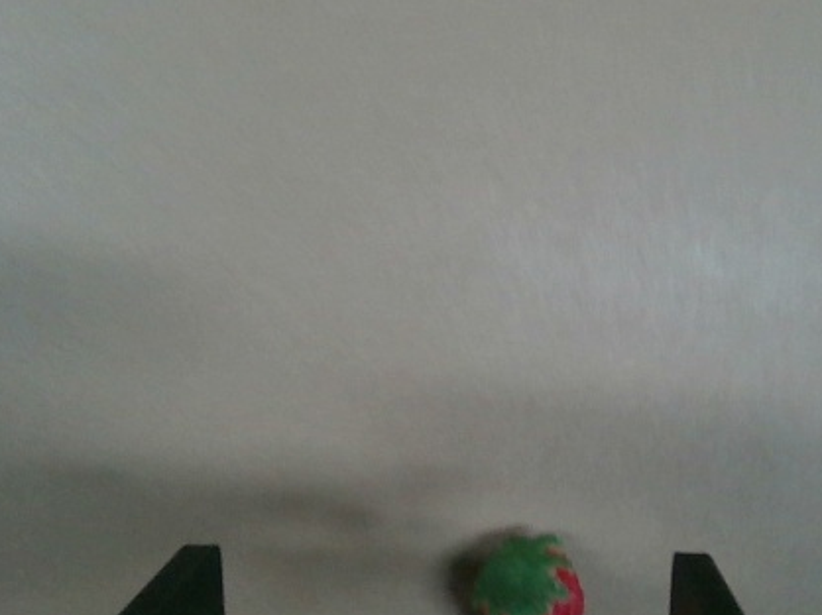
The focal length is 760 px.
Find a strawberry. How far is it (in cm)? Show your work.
Location: (526, 592)
Edge pixels: (472, 592), (583, 592)
Apparent size = 583 - 472 = 111 px
True size ≈ 3.2 cm
Distance from the camera = focal length · true size / apparent size = 760 · 3.2 / 111 = 21.9 cm
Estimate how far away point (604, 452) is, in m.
0.241
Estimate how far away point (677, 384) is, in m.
0.245
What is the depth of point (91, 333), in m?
0.204
